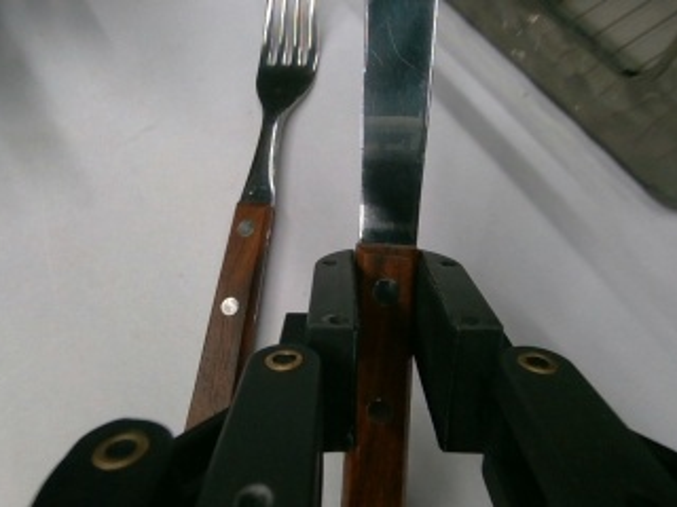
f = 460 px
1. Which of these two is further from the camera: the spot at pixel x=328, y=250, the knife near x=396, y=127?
the spot at pixel x=328, y=250
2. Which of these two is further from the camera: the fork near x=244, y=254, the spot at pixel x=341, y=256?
the fork near x=244, y=254
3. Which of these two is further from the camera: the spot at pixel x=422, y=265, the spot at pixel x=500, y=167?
the spot at pixel x=500, y=167
